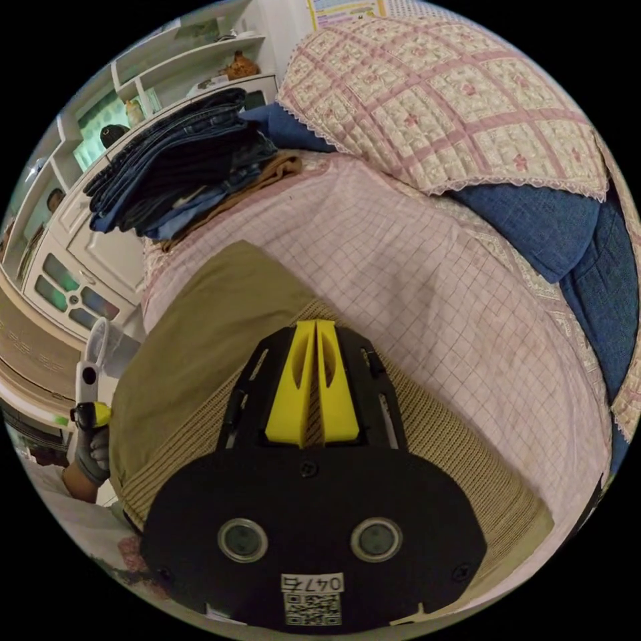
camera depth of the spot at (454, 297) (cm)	18
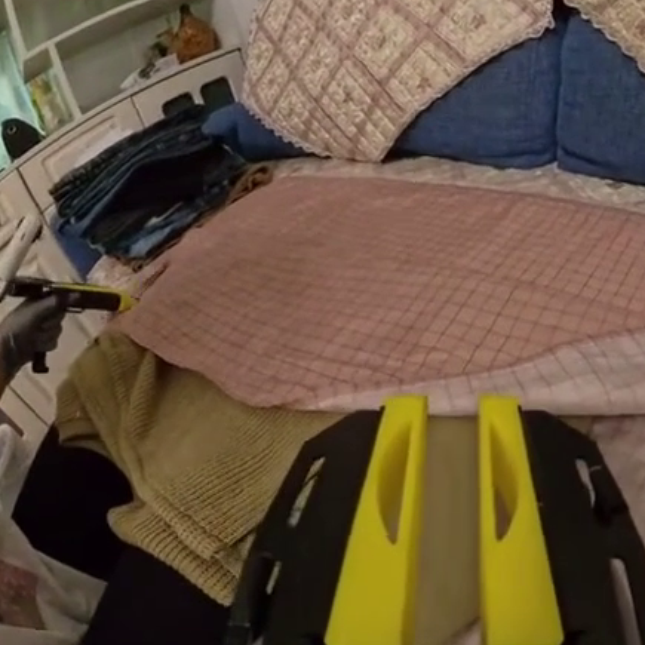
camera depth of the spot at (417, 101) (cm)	70
